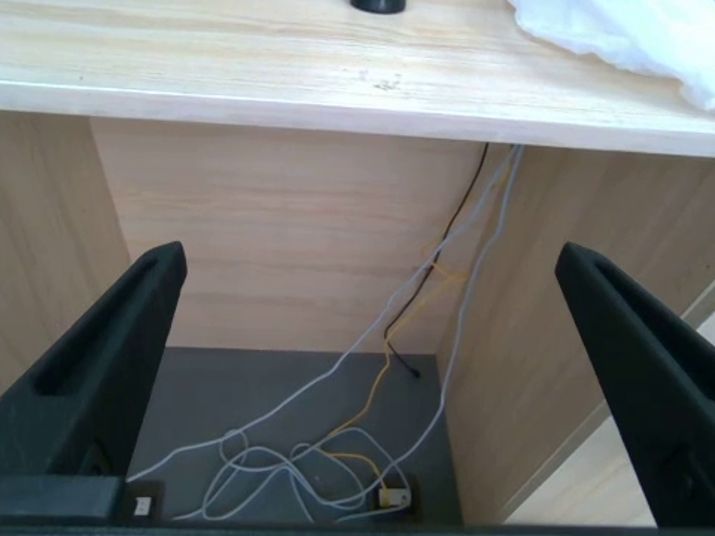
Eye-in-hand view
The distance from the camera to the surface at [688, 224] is 0.502m.
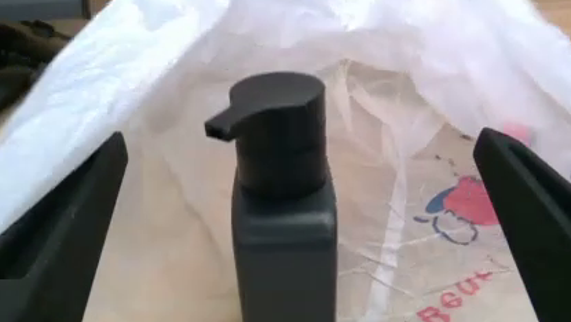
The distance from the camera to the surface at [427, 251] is 0.272m.
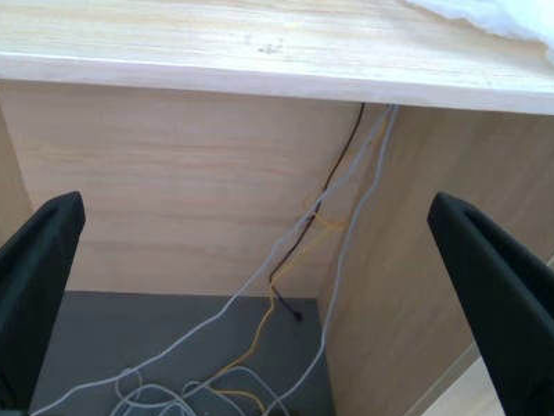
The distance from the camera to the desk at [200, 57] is 0.289m.
